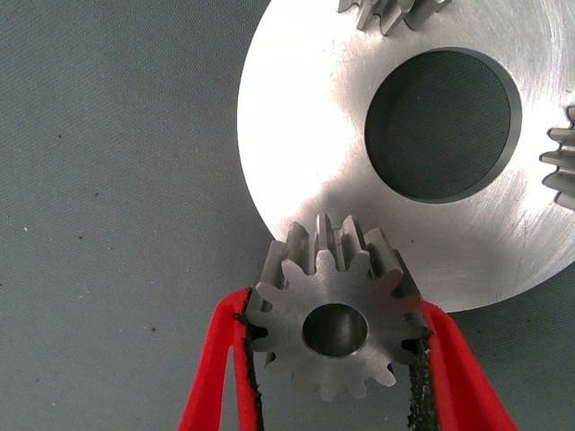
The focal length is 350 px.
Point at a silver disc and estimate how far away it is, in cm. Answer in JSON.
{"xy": [478, 249], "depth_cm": 12.4}
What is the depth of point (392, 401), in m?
0.154
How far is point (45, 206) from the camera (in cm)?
13.9
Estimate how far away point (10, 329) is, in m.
0.158
